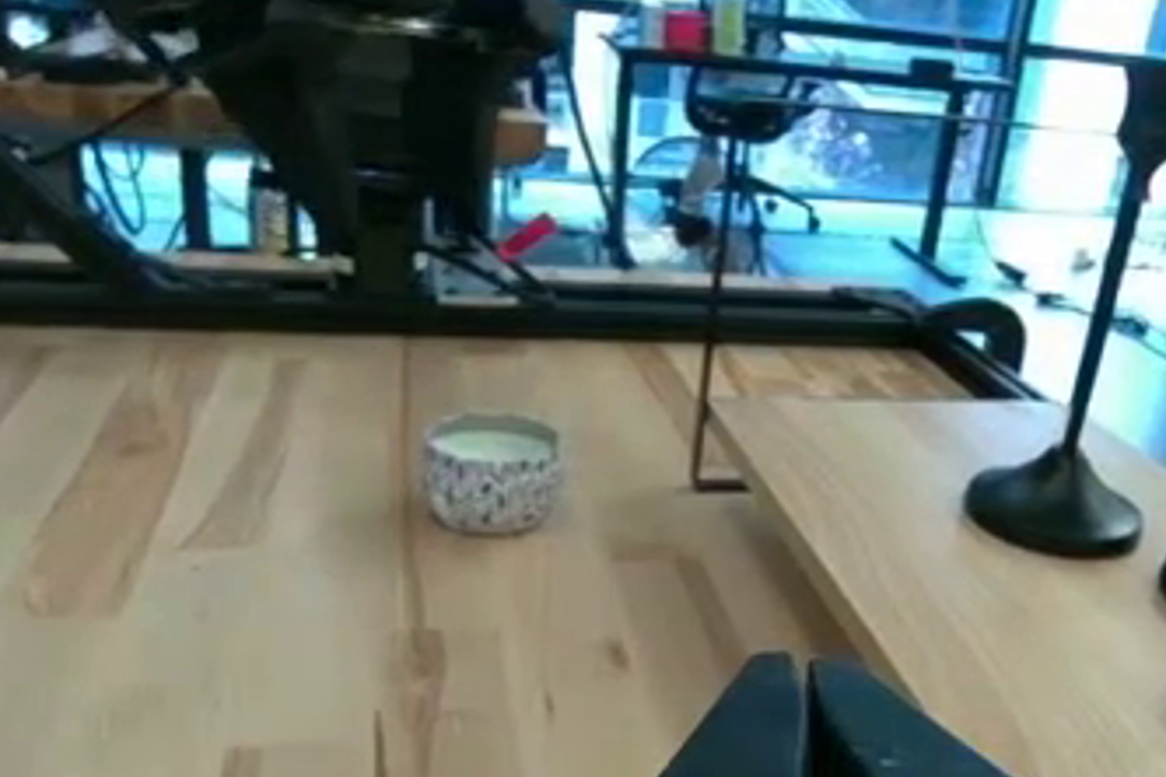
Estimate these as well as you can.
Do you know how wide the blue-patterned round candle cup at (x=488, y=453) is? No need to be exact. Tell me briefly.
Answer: The breadth of the blue-patterned round candle cup at (x=488, y=453) is about 6 cm.
